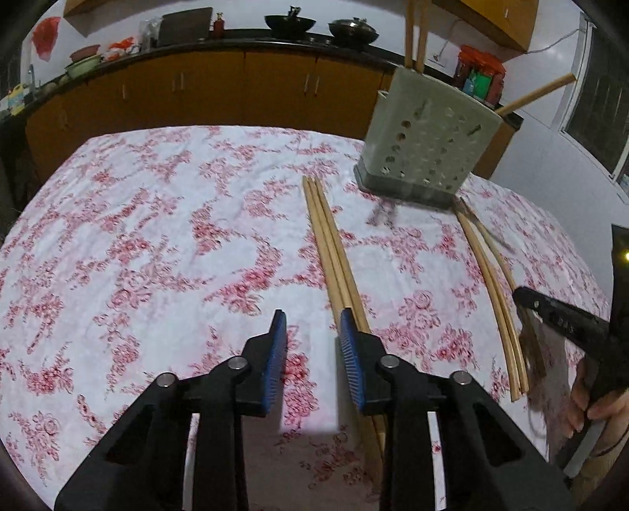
Operator: Find the distance between the floral tablecloth seen at (157, 236) and the camera. Report lengths in meters. Tell me briefly.
Robot: Its depth is about 0.168 m.
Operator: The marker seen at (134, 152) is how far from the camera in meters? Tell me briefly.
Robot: I can't see the marker here.
